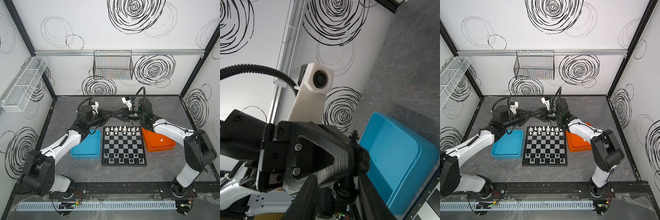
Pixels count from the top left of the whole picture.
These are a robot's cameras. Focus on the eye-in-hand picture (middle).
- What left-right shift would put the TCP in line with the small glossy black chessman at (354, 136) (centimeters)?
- right: 1.5 centimeters
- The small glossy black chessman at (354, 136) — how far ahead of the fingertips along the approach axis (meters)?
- 0.015 meters
